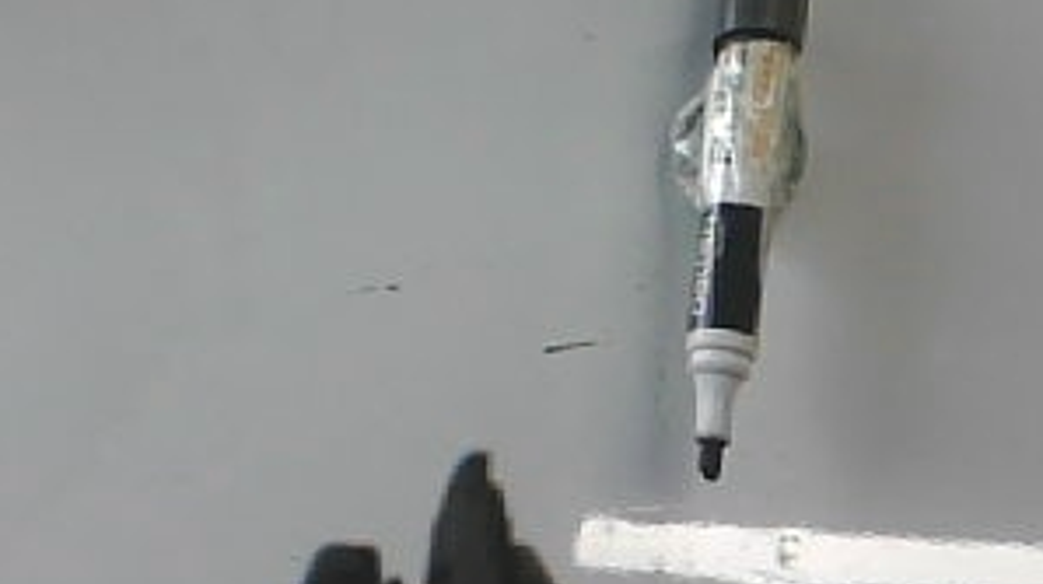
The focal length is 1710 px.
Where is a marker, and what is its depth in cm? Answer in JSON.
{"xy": [736, 141], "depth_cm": 37.1}
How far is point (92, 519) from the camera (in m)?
0.374
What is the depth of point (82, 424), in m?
0.379
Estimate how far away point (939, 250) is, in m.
0.389
